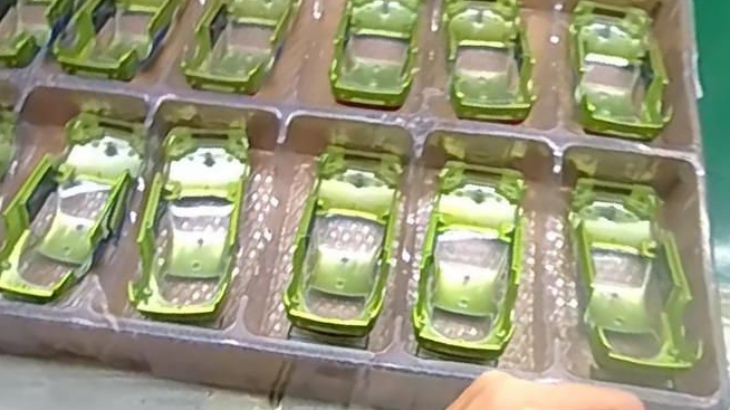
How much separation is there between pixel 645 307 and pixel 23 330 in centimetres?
34.3

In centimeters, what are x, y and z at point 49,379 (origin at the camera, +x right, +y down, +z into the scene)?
(-17.5, 9.6, 39.6)

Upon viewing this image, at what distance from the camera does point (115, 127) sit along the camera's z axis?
47.0 cm

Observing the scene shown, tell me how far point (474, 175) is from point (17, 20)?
0.341 m

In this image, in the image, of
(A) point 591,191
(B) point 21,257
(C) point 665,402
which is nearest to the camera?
(C) point 665,402

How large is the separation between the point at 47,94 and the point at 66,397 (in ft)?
0.604

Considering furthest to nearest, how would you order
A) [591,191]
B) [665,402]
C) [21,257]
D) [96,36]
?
[96,36]
[591,191]
[21,257]
[665,402]

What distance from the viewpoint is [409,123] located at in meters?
0.431

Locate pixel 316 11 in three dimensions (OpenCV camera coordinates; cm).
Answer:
(-3.4, -13.2, 50.5)

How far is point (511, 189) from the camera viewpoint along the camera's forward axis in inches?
17.70

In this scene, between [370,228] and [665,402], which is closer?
[665,402]

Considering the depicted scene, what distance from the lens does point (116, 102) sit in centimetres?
46.5

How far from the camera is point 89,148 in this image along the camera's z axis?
46.4cm

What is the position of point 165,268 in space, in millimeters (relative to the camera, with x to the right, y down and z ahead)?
(-115, 37, 417)

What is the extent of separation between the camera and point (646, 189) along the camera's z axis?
0.449m

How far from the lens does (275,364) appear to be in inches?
15.96

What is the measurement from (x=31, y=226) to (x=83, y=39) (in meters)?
0.139

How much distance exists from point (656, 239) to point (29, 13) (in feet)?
1.509

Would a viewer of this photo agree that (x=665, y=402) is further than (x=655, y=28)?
No

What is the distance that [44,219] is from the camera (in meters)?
0.429

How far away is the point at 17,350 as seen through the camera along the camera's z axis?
399mm

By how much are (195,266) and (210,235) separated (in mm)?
28

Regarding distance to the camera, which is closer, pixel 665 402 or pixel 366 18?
pixel 665 402
